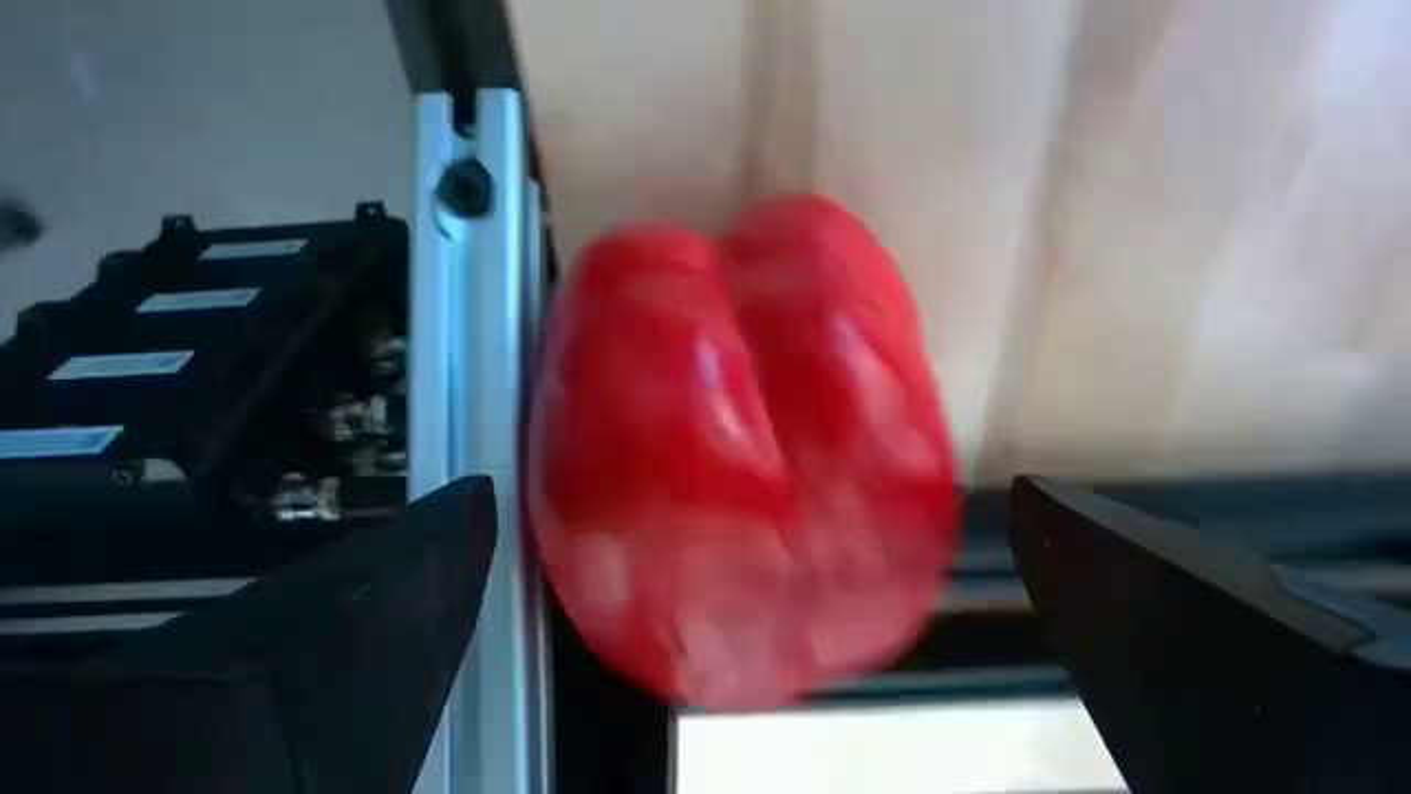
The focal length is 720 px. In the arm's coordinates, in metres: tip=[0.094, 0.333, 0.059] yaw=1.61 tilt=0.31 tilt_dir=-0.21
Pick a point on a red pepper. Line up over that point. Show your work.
Red pepper: pixel (737, 442)
Where the gripper would land: (775, 520)
Offset right in the image ≈ -0.006 m
Offset up in the image ≈ 0.014 m
Image right, in the arm's axes = (cos(yaw), sin(yaw)) = (cos(1.61), sin(1.61)) = (-0.039, 0.999)
Image up, in the arm's axes = (-sin(yaw), cos(yaw)) = (-0.999, -0.039)
Move = offset right × image right + offset up × image up = -0.006 × (-0.039, 0.999) + 0.014 × (-0.999, -0.039) = (-0.014, -0.007) m
Target = tip + move = (0.094, 0.333) + (-0.014, -0.007) = (0.080, 0.326) m
Length of the move = √((-0.014)² + (-0.007)²) = 0.016 m
Lined up already (within 0.02 m)? 0.016 < 0.02, so yes
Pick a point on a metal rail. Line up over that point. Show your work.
Metal rail: pixel (490, 331)
Where the gripper would land: (775, 520)
Offset right in the image ≈ -0.054 m
Offset up in the image ≈ 0.009 m
Image right, in the arm's axes = (cos(yaw), sin(yaw)) = (cos(1.61), sin(1.61)) = (-0.039, 0.999)
Image up, in the arm's axes = (-sin(yaw), cos(yaw)) = (-0.999, -0.039)
Move = offset right × image right + offset up × image up = -0.054 × (-0.039, 0.999) + 0.009 × (-0.999, -0.039) = (-0.007, -0.054) m
Target = tip + move = (0.094, 0.333) + (-0.007, -0.054) = (0.087, 0.279) m
Length of the move = √((-0.007)² + (-0.054)²) = 0.054 m
Lined up already (within 0.02 m)? 0.054 ≥ 0.02, so no
